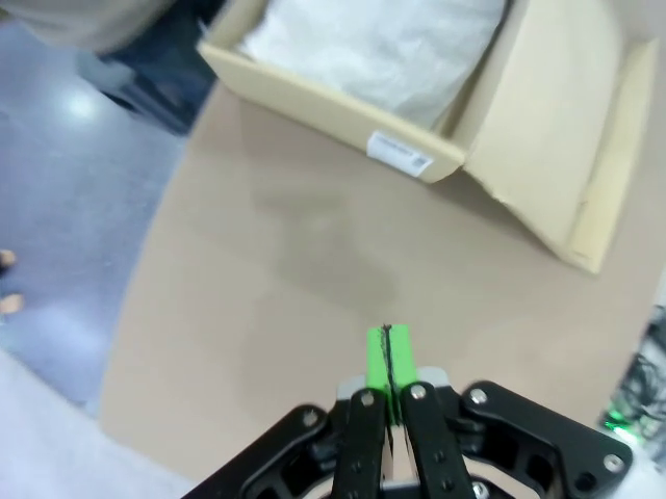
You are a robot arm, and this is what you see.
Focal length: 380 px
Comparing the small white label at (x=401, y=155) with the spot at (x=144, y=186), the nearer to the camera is the small white label at (x=401, y=155).
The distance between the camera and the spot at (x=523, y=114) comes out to 25.9 centimeters.
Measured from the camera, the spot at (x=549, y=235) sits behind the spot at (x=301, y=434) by 24.4 centimeters.
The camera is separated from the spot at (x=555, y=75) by 26.8 centimeters.
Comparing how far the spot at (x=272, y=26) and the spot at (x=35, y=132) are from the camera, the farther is the spot at (x=35, y=132).
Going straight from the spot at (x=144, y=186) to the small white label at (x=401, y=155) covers 125.3 centimeters.
